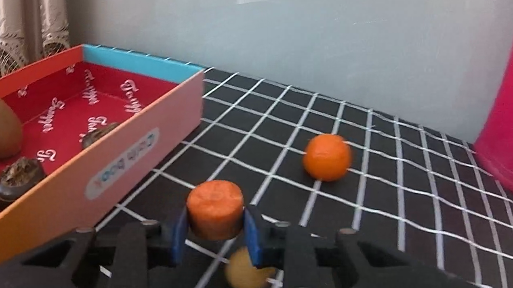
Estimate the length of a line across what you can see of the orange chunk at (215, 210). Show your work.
Physical span: about 2.9 cm
Edge pixels: (215, 180), (215, 241)
Span in pixels = 241 - 180 = 61 px
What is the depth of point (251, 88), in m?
0.382
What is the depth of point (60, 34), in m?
0.527
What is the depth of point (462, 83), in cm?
30.9
